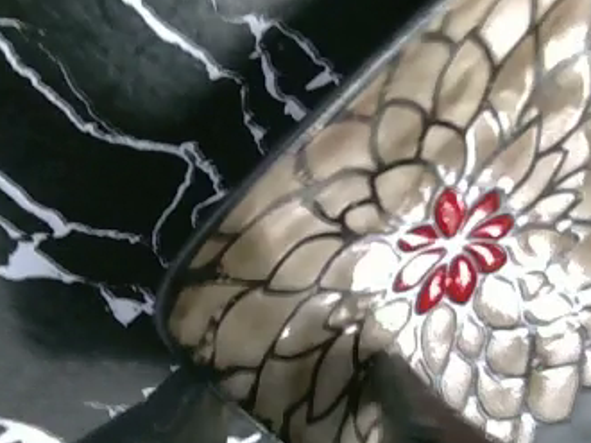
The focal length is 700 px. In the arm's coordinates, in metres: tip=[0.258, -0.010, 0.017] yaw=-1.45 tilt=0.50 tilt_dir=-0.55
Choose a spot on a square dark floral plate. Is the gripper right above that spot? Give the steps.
Square dark floral plate: at (529, 201)
Spot straight below the gripper: (307, 369)
Error right in the picture ≈ 0.046 m
Error up in the picture ≈ 0.035 m
Picture right, in the arm's axes = (cos(yaw), sin(yaw)) = (cos(-1.45), sin(-1.45)) = (0.121, -0.993)
Picture up, in the arm's axes = (-sin(yaw), cos(yaw)) = (0.993, 0.121)
Move = error right × picture right + error up × picture up = 0.046 × (0.121, -0.993) + 0.035 × (0.993, 0.121) = (0.040, -0.041) m
New position = tip + move = (0.258, -0.010) + (0.040, -0.041) = (0.298, -0.051) m
Length of the move = √(0.040² + (-0.041)²) = 0.057 m
Lined up (within 0.02 m)? 0.057 ≥ 0.02, so no
